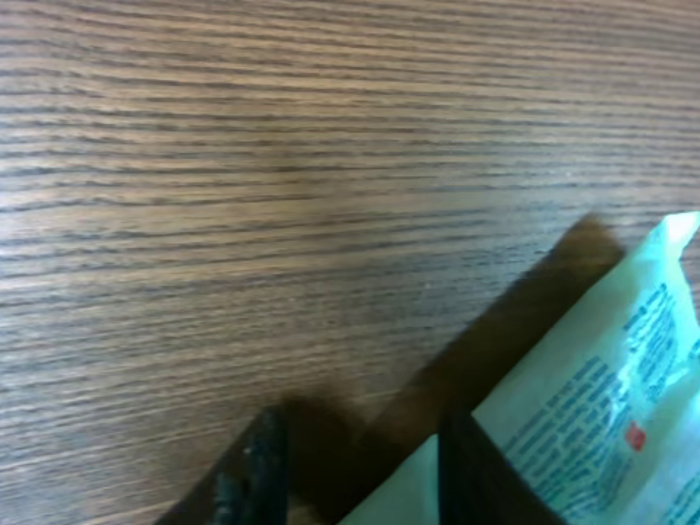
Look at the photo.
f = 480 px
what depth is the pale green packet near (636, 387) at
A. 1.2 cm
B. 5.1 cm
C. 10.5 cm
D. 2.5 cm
C.

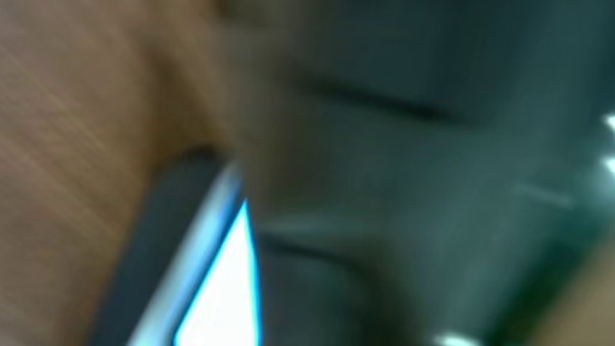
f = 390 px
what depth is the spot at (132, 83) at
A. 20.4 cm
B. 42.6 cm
A.

